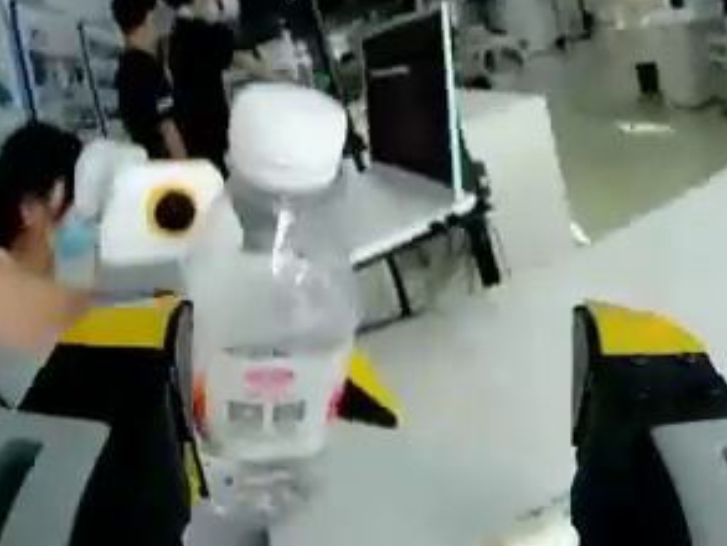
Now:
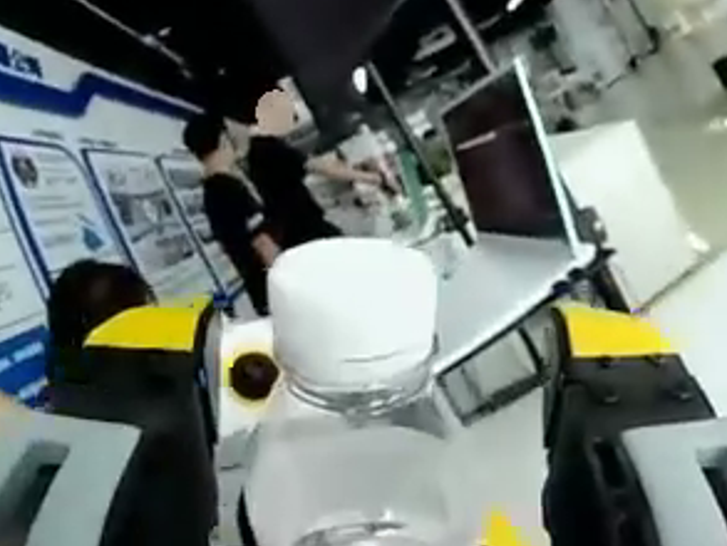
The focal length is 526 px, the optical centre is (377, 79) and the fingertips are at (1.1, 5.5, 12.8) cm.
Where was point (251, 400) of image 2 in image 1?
[178, 230]
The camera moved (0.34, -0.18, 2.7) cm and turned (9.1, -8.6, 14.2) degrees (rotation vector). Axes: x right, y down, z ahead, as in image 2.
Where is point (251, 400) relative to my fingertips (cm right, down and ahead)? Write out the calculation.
Same point in image 1: (178, 230)
Lens distortion: too large to triangulate
Depth by eye ≈ 17.8 cm
Right of the camera ≈ -5.0 cm
Down from the camera ≈ 12.9 cm
From the fingertips = (right, down, depth) − fingertips = (-5.0, 12.9, 17.8) − (1.1, 5.5, 12.8) = (-6.1, 7.4, 5.0) cm
Would closing now pinch that exact spot? no
